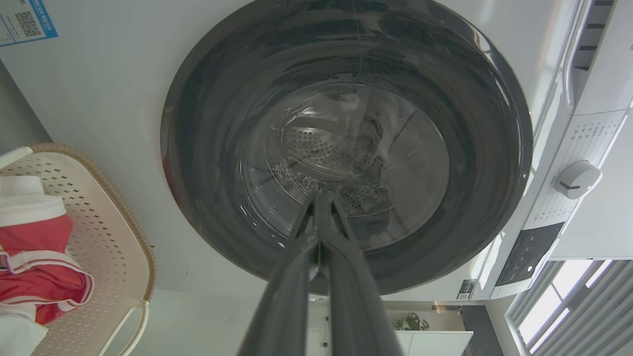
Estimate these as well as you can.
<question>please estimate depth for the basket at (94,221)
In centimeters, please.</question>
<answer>About 40.9 centimeters.</answer>
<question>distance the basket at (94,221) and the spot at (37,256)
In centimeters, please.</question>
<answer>About 9.0 centimeters.</answer>
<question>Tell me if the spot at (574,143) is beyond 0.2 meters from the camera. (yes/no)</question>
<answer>yes</answer>
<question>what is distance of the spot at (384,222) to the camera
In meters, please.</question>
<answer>It's roughly 0.459 meters from the lens.</answer>
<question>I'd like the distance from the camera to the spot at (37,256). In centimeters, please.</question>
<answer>Roughly 32.7 centimeters from the viewpoint.</answer>
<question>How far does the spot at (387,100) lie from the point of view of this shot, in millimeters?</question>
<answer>About 347 millimeters from the camera.</answer>
